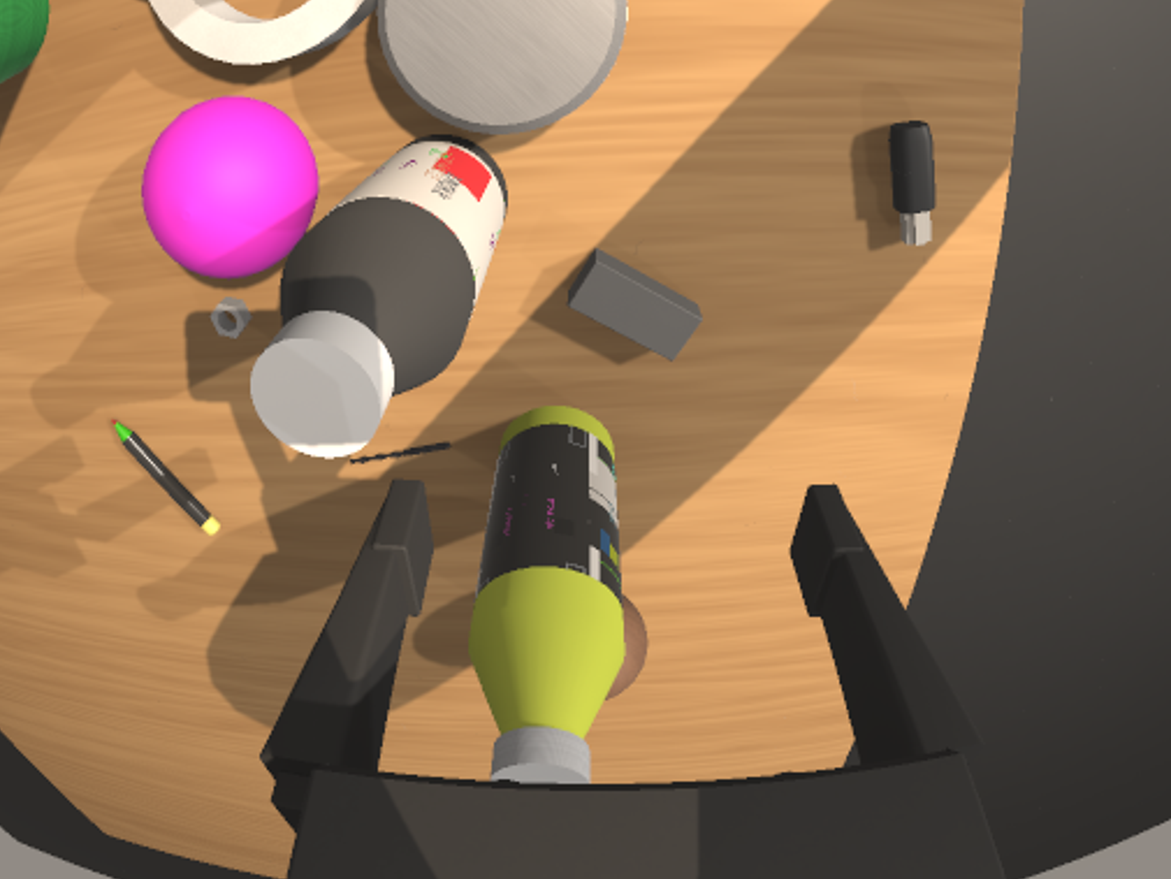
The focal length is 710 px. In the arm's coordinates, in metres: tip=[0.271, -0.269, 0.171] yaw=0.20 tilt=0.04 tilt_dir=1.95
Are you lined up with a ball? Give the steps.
Ball: pixel (230, 186)
Going straight down, the gripper lands at: (600, 247)
Gap right in the image ~ -0.126 m
Gap up in the image ~ 0.044 m
Image right, in the arm's axes = (cos(yaw), sin(yaw)) = (cos(0.20), sin(0.20)) = (0.980, 0.199)
Image up, in the arm's axes = (-sin(yaw), cos(yaw)) = (-0.199, 0.980)
Move = gap right * image right + gap up * image up = -0.126 * (0.980, 0.199) + 0.044 * (-0.199, 0.980) = (-0.132, 0.018) m
Goal = tip + move = (0.271, -0.269) + (-0.132, 0.018) = (0.139, -0.251) m
Distance to move = sqrt((-0.132)**2 + 0.018**2) = 0.133 m
Lined up (within 0.02 m)? 0.133 >= 0.02, so no
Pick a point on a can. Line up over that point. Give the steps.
Can: pixel (502, 12)
Going straight down, the gripper lands at: (600, 247)
Gap right in the image ~ -0.037 m
Gap up in the image ~ 0.095 m
Image right, in the arm's axes = (cos(yaw), sin(yaw)) = (cos(0.20), sin(0.20)) = (0.980, 0.199)
Image up, in the arm's axes = (-sin(yaw), cos(yaw)) = (-0.199, 0.980)
Move = gap right * image right + gap up * image up = -0.037 * (0.980, 0.199) + 0.095 * (-0.199, 0.980) = (-0.055, 0.086) m
Goal = tip + move = (0.271, -0.269) + (-0.055, 0.086) = (0.216, -0.183) m
Distance to move = sqrt((-0.055)**2 + 0.086**2) = 0.102 m
Lined up already (within 0.02 m)? 0.102 >= 0.02, so no
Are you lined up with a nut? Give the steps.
Nut: pixel (235, 311)
Going straight down, the gripper lands at: (600, 247)
Gap right in the image ~ -0.164 m
Gap up in the image ~ -0.029 m
Image right, in the arm's axes = (cos(yaw), sin(yaw)) = (cos(0.20), sin(0.20)) = (0.980, 0.199)
Image up, in the arm's axes = (-sin(yaw), cos(yaw)) = (-0.199, 0.980)
Move = gap right * image right + gap up * image up = -0.164 * (0.980, 0.199) + (-0.029) * (-0.199, 0.980) = (-0.155, -0.061) m
Goal = tip + move = (0.271, -0.269) + (-0.155, -0.061) = (0.116, -0.330) m
Distance to move = sqrt((-0.155)**2 + (-0.061)**2) = 0.167 m
Lined up (within 0.02 m)? 0.167 >= 0.02, so no
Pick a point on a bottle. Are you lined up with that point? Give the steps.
Bottle: pixel (379, 295)
Going straight down, the gripper lands at: (600, 247)
Gap right in the image ~ -0.055 m
Gap up in the image ~ 0.034 m, ignoring height (the point only appears below the landing spot because of the viewpoint)
Image right, in the arm's axes = (cos(yaw), sin(yaw)) = (cos(0.20), sin(0.20)) = (0.980, 0.199)
Image up, in the arm's axes = (-sin(yaw), cos(yaw)) = (-0.199, 0.980)
Move = gap right * image right + gap up * image up = -0.055 * (0.980, 0.199) + 0.034 * (-0.199, 0.980) = (-0.061, 0.022) m
Goal = tip + move = (0.271, -0.269) + (-0.061, 0.022) = (0.210, -0.247) m
Distance to move = sqrt((-0.061)**2 + 0.022**2) = 0.065 m
Lined up (within 0.02 m)? 0.065 >= 0.02, so no
